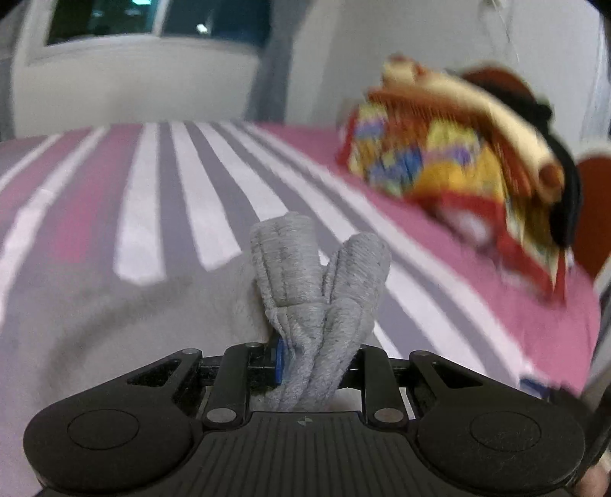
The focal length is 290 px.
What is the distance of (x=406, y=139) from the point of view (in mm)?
669

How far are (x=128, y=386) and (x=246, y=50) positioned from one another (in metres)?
2.025

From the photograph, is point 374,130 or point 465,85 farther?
point 374,130

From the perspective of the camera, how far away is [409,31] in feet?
3.530

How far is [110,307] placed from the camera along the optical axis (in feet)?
0.679

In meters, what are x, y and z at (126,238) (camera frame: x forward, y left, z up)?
(0.301, 0.219, 0.035)

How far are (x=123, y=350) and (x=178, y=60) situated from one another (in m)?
1.808

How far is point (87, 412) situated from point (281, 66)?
2037mm

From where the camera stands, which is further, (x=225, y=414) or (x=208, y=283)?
(x=208, y=283)

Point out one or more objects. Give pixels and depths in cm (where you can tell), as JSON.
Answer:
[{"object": "striped bedsheet", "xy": [160, 199], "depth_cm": 39.7}, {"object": "grey pants", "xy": [321, 291]}]

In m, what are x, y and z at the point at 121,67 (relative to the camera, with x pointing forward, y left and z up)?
(1.085, 1.058, 1.147)

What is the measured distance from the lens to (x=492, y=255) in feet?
1.797

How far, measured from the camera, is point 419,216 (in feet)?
1.937

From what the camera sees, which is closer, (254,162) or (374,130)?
(254,162)

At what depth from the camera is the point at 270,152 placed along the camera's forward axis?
0.718m

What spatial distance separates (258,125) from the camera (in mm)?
1040

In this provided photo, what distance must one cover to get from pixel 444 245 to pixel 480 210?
132 millimetres

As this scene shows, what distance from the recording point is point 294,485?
0.044 metres
